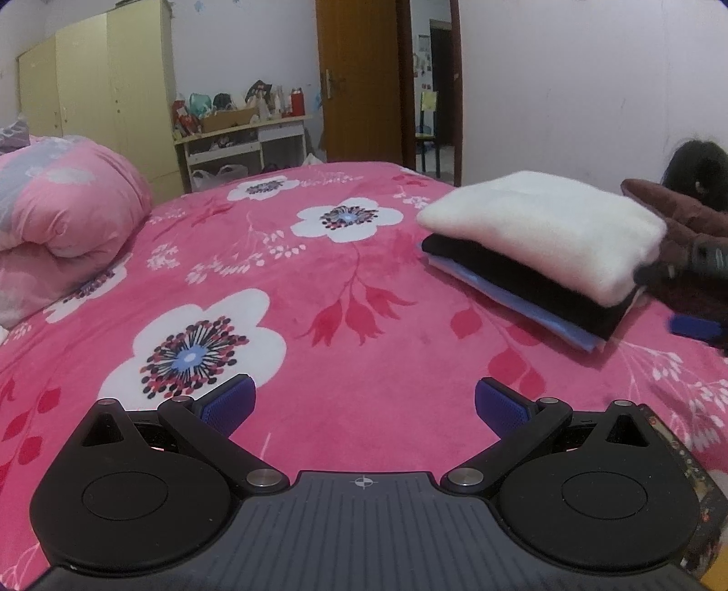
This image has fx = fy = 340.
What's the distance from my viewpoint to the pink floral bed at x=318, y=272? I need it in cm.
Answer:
The pink floral bed at x=318, y=272 sits about 51.2 cm away.
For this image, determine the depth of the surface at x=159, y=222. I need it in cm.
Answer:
The surface at x=159, y=222 sits about 80.5 cm away.
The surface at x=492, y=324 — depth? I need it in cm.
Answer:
39.0 cm.
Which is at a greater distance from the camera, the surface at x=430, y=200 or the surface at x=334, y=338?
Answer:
The surface at x=430, y=200 is further.
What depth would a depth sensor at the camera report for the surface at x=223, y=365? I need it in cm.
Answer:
About 35.5 cm.
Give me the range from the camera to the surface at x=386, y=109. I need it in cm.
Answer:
The camera is 225.3 cm from the surface at x=386, y=109.
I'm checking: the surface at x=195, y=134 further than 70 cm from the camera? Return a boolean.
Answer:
true
